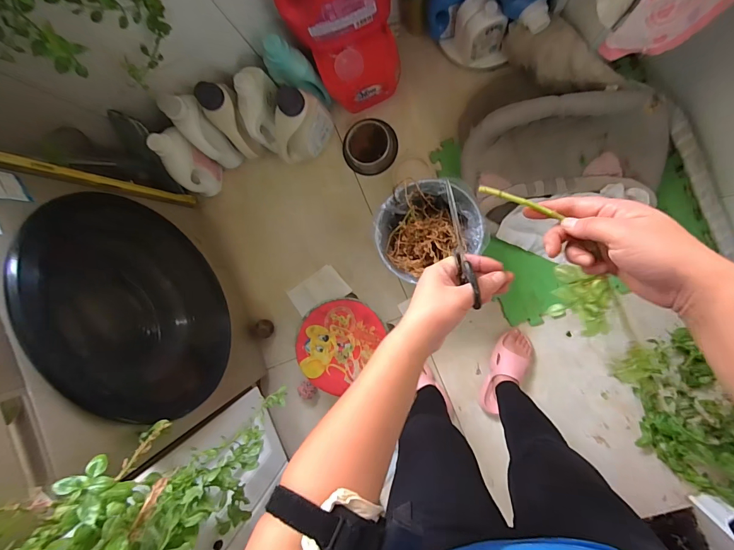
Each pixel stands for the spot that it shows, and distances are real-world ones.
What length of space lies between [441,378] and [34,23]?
1.21 m

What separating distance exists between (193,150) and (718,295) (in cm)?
120.4

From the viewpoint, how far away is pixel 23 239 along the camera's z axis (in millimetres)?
580

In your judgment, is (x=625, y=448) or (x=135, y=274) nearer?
(x=135, y=274)

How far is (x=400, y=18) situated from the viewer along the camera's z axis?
1.11 metres

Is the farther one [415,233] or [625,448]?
[625,448]

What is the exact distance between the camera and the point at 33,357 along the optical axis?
0.57 m

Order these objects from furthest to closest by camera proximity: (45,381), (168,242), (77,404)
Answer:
1. (168,242)
2. (77,404)
3. (45,381)

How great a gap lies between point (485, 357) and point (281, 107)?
927mm

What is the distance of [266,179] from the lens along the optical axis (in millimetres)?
1245

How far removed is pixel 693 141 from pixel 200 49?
1.26 m

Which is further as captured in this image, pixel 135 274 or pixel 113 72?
pixel 135 274

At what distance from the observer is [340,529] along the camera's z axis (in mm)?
267

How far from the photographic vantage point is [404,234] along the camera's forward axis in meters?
0.95

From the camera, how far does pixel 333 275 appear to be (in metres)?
1.17

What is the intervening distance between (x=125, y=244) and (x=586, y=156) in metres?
1.25

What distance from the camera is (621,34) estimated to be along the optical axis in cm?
64.0

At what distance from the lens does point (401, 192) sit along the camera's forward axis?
89.8 cm

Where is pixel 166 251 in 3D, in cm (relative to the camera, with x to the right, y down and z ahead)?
(-52.7, -6.2, 95.3)

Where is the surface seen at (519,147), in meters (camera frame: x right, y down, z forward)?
(0.422, -0.352, 1.004)

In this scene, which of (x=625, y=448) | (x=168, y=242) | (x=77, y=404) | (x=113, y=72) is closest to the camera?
(x=77, y=404)

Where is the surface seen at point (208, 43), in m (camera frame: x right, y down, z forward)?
(-0.396, -0.578, 0.904)

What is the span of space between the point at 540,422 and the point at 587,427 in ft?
1.23
